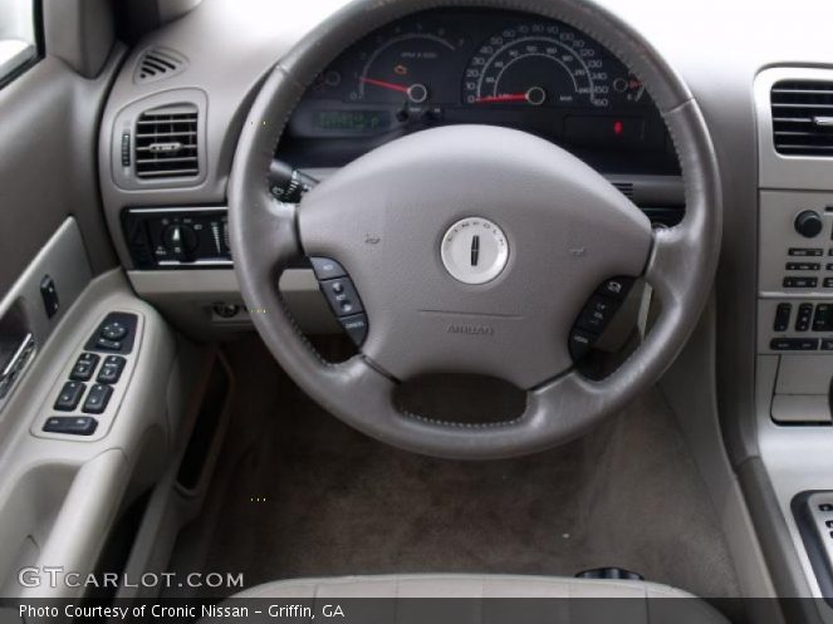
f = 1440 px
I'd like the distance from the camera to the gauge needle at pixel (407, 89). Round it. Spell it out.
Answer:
one hundred thirty-three centimetres
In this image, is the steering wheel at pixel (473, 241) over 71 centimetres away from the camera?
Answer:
yes
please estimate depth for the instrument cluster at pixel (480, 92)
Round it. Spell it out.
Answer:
one hundred thirty-three centimetres
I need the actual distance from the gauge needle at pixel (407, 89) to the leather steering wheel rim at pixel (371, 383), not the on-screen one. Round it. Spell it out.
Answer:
thirty-one centimetres
